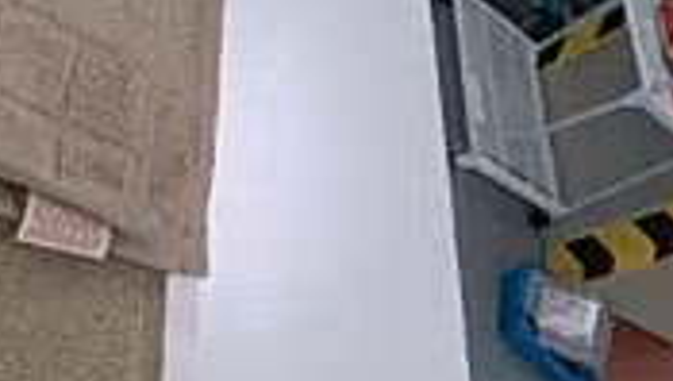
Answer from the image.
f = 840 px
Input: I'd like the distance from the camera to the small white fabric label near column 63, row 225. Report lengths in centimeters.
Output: 23.6
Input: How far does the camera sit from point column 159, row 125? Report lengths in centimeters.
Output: 27.8
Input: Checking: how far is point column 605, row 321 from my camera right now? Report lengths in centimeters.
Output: 205.2
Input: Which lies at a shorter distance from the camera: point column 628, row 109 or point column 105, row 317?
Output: point column 105, row 317
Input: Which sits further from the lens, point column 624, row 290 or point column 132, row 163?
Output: point column 624, row 290
